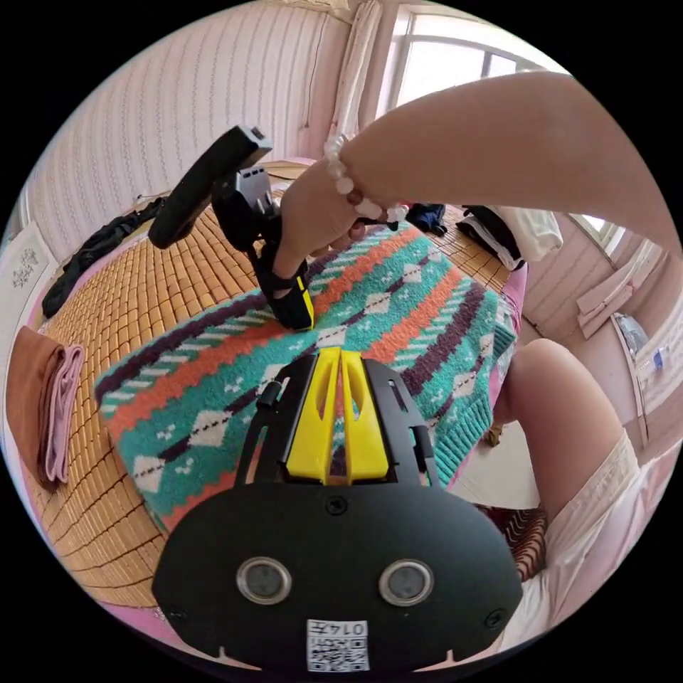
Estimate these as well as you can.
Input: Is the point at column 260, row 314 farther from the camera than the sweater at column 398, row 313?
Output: No.
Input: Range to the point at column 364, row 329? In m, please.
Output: 0.214 meters.
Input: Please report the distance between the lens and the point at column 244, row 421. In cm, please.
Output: 14.2 centimeters.
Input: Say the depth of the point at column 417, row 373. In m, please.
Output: 0.197 meters.
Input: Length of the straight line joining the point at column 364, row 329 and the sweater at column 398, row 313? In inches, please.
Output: 2.0 inches.
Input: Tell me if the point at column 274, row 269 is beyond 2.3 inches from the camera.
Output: Yes.
